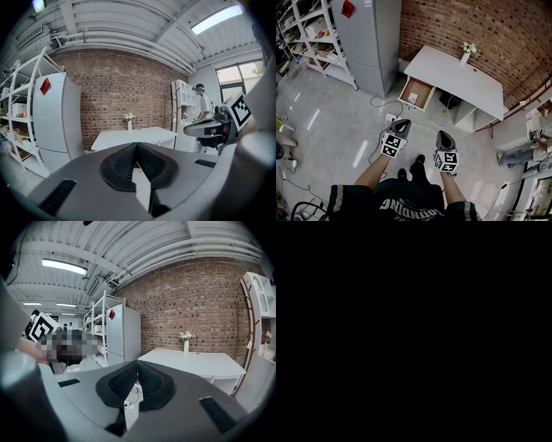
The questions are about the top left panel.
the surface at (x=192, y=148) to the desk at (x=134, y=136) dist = 147.2 centimeters
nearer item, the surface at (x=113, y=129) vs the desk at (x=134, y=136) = The desk at (x=134, y=136)
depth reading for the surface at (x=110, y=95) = 116.9 centimeters
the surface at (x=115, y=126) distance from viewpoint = 120.3 centimeters
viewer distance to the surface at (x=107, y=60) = 112.4 centimeters
